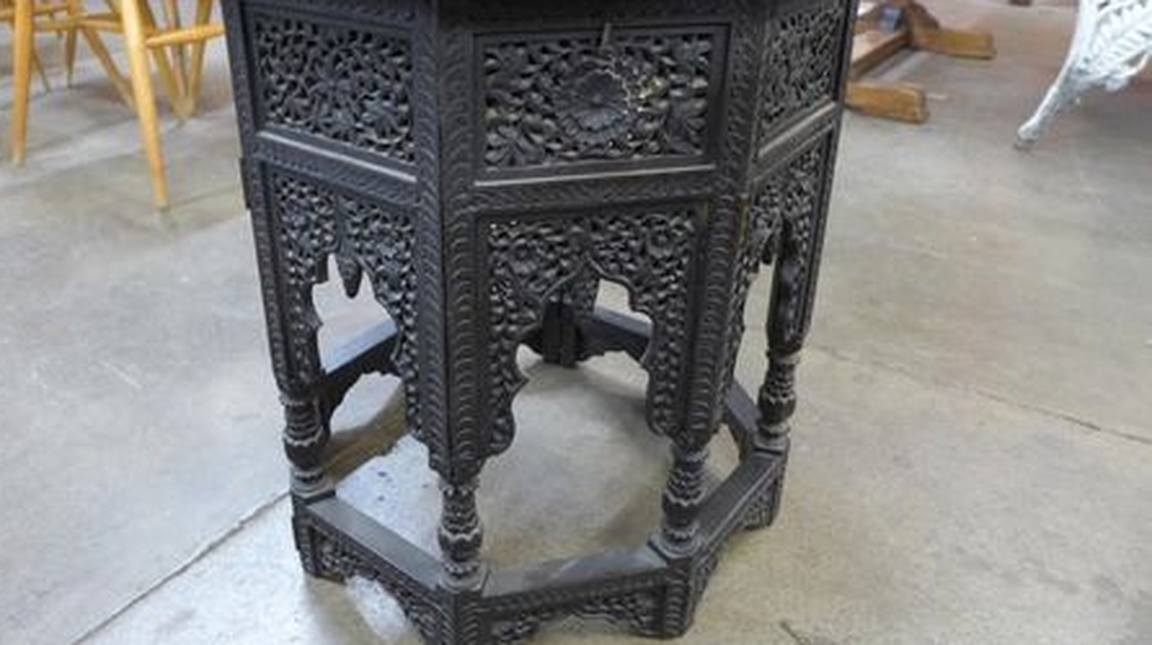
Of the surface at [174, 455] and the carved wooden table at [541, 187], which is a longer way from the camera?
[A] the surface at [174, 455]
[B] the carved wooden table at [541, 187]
A
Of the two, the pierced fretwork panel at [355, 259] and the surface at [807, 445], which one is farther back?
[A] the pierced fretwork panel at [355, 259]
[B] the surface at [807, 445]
B
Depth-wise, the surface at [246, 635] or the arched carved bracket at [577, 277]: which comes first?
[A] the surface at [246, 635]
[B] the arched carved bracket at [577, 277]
B
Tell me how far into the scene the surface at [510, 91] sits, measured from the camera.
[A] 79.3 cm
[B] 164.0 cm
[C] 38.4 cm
A
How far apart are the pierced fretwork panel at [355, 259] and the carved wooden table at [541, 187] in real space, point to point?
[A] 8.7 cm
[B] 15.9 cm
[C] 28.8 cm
B
